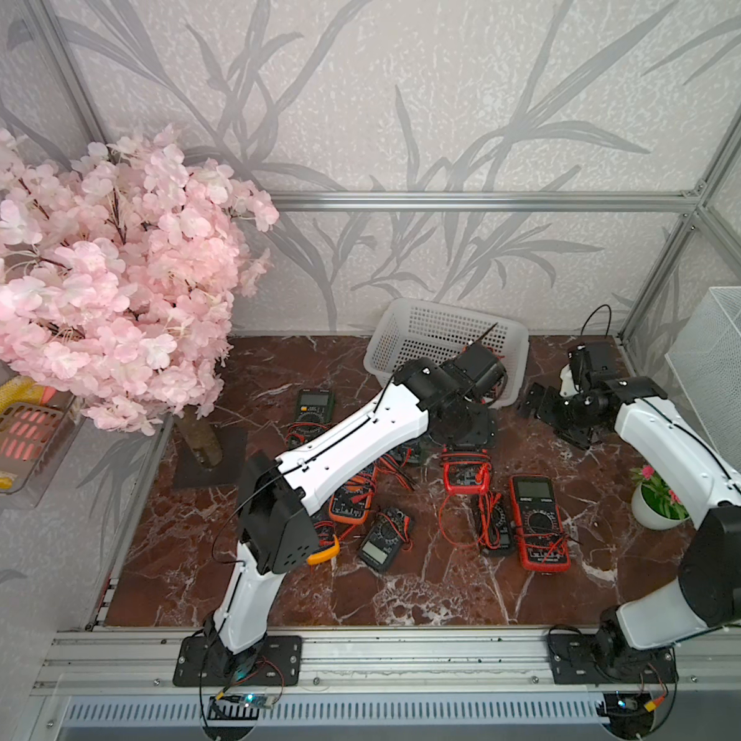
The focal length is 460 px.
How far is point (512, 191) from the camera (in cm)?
97.2
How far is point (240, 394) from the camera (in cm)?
111.2
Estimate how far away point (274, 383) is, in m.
1.14
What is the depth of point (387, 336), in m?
1.14
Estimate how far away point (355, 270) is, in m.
1.13
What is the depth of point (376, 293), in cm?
117.6
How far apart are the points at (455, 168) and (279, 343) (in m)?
0.62
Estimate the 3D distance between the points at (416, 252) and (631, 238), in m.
0.50
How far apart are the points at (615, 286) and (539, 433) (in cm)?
44.4
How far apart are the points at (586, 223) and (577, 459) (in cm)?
52.9
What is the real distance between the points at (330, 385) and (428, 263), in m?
0.38
